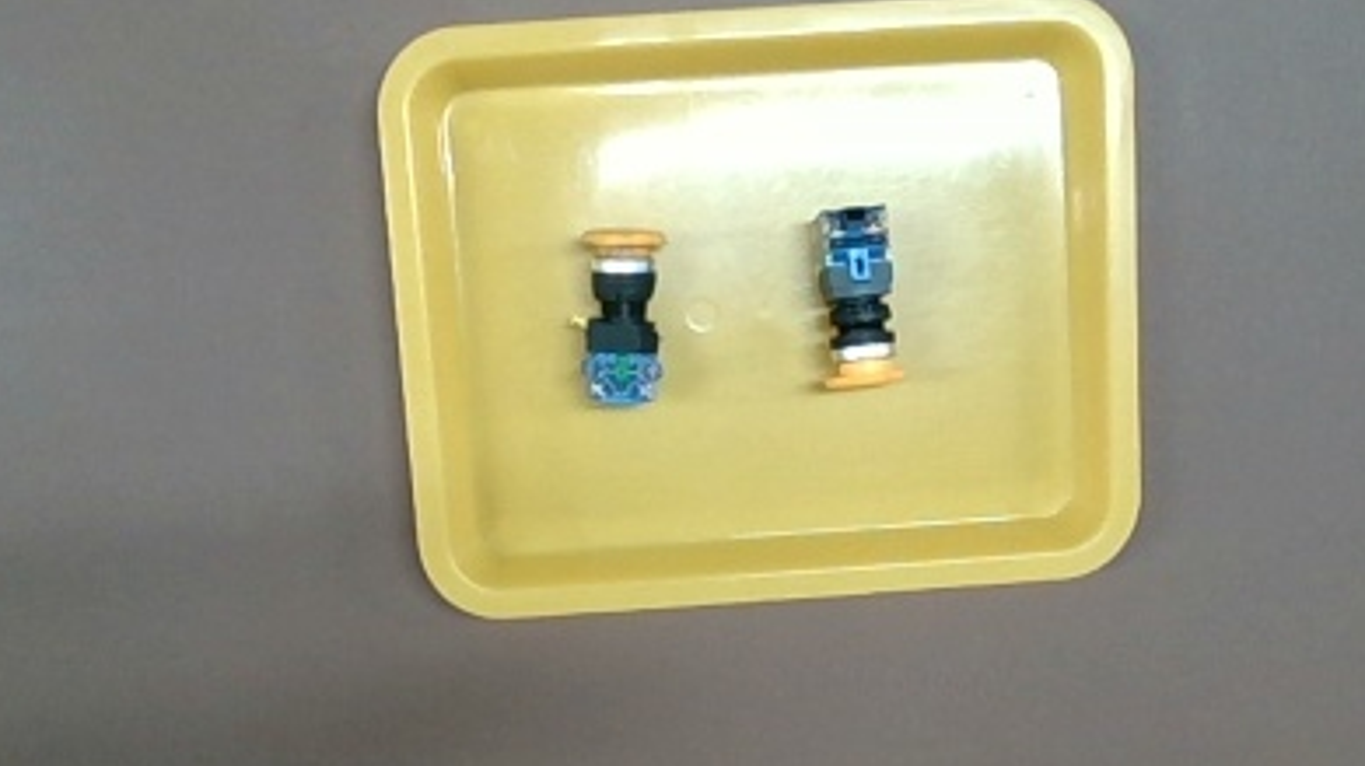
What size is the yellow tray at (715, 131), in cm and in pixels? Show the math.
Actual size ≈ 33.1 cm
Edge pixels: (400, 327), (1130, 282)
Apparent size = √((1130 − 400)² + (327 − 282)²) = 731 px
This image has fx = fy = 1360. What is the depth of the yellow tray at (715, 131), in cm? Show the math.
Depth = focal length × actual size ÷ apparent size = 1360 × 33.1 ÷ 731 = 61.6 cm
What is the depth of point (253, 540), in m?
0.646
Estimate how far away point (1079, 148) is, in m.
0.618
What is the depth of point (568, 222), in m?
0.627
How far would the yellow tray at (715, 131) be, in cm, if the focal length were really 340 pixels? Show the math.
Depth = focal length × actual size ÷ apparent size = 340 × 33.1 ÷ 731 = 15.4 cm
